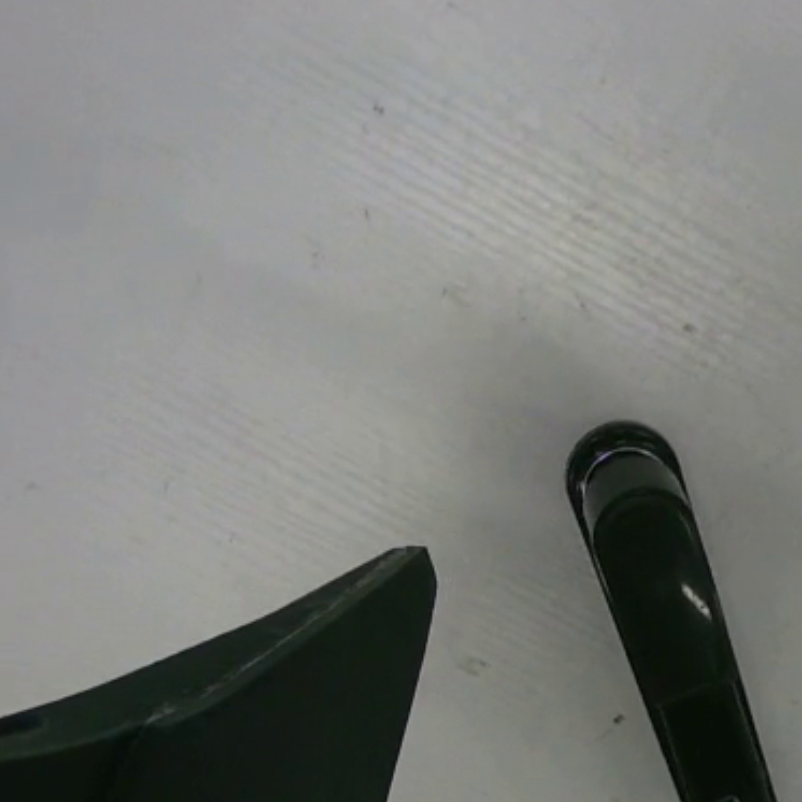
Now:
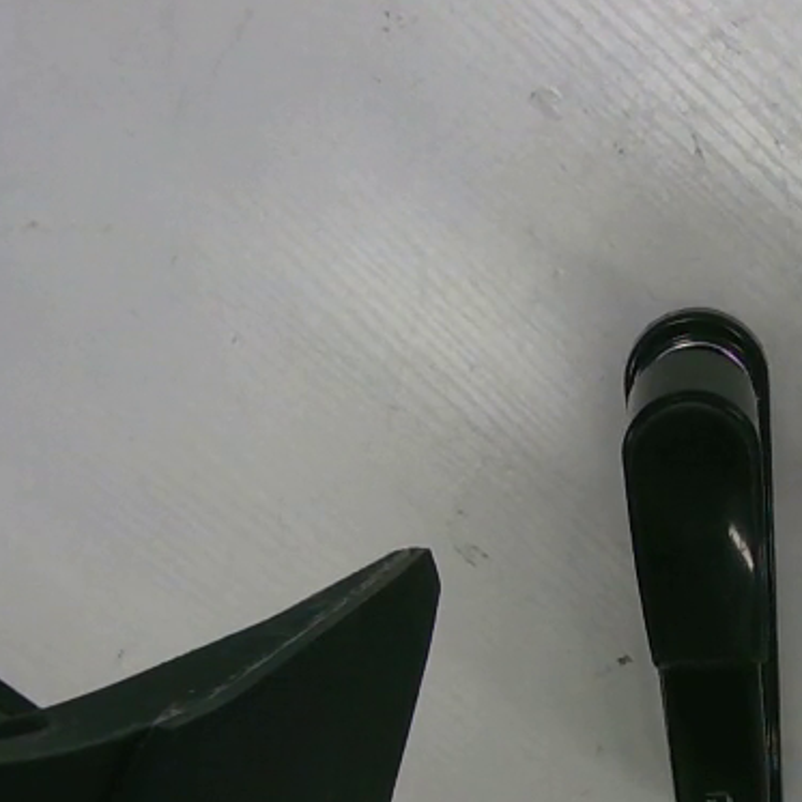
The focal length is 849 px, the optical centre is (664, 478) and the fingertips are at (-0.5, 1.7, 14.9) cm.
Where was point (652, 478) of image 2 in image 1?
[618, 562]
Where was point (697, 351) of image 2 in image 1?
[624, 457]
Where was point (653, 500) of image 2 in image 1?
[622, 577]
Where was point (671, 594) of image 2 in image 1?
[655, 646]
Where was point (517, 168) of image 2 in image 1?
[443, 349]
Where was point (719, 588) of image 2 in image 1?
[685, 634]
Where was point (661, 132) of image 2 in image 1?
[551, 297]
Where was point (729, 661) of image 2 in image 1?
[709, 686]
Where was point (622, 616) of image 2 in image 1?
[609, 682]
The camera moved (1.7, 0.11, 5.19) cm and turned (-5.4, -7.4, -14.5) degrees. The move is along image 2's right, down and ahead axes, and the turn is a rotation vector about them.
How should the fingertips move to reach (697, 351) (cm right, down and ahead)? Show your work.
Same point in image 1: (624, 457)
Lens distortion: small
Corrected for the turn = (624, 457) rotated by (5.4, 7.4, 14.5) degrees = (750, 382)
Shift in x = 750 - 697 = 53 px
Pixels from centre = 750 - 664 = 86 px
Depth = (focal length × move right - pixels from centre × move ahead) / shift = (849 × 1.7 - 86 × 5.19) / 53 = (1443.3 - 446.34) / 53 = 996.96 / 53 = 18.8 cm
Right of the camera = (x - centre x) × depth / focal length = (697 - 664) × 18.8 / 849 = 0.7 cm
Down from the camera = (y - centre y) × depth / focal length = (351 - 478) × 18.8 / 849 = -2.8 cm
From the fingertips = (right, down, depth) - fingertips = (0.7, -2.8, 18.8) - (-0.5, 1.7, 14.9) = (1.2, -4.5, 3.9) cm
Between the fingers? no
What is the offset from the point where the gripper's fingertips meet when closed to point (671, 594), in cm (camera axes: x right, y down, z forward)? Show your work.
Same point in image 1: (655, 646)
Lens distortion: small
Corrected for the turn = (655, 646) rotated by (5.4, 7.4, 14.5) degrees = (732, 572)
Shift in x = 732 - 671 = 61 px
Pixels from centre = 732 - 664 = 68 px
Depth = (focal length × move right - pixels from centre × move ahead) / shift = (849 × 1.7 - 68 × 5.19) / 61 = (1443.3 - 352.92) / 61 = 1090.38 / 61 = 17.9 cm
Right of the camera = (x - centre x) × depth / focal length = (671 - 664) × 17.9 / 849 = 0.1 cm
Down from the camera = (y - centre y) × depth / focal length = (594 - 478) × 17.9 / 849 = 2.4 cm
From the fingertips = (right, down, depth) - fingertips = (0.1, 2.4, 17.9) - (-0.5, 1.7, 14.9) = (0.6, 0.7, 3.0) cm
Between the fingers? no
